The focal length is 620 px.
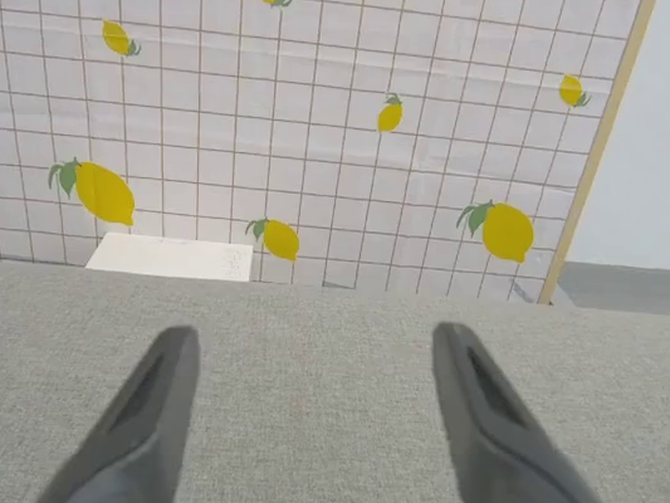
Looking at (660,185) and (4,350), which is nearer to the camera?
(4,350)

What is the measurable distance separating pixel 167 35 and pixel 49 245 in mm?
370

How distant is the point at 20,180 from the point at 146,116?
8.44 inches

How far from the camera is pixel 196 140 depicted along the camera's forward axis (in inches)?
33.92

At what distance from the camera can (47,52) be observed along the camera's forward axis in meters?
0.795

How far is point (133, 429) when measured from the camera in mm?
85

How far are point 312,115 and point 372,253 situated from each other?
0.758 feet

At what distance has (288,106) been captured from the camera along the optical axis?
2.785 feet

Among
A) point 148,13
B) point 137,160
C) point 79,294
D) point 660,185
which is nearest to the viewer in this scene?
point 79,294

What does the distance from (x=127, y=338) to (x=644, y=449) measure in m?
0.270

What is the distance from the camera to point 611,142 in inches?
42.99

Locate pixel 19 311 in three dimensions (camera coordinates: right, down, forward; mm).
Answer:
(-186, 35, 350)

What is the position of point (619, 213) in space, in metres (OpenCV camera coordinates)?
(0.512, -0.068, 1.159)

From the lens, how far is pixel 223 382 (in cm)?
30.5

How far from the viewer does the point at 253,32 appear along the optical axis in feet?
2.638

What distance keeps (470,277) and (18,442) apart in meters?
0.818

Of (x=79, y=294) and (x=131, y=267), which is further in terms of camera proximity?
(x=131, y=267)

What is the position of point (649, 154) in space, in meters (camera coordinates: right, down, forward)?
(0.538, -0.166, 1.110)

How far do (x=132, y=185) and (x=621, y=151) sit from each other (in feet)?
2.663

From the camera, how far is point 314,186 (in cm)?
90.4

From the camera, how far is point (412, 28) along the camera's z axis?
0.816 meters

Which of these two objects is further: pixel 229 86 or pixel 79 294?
pixel 229 86

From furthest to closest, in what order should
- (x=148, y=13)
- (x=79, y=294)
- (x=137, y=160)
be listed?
(x=137, y=160), (x=148, y=13), (x=79, y=294)
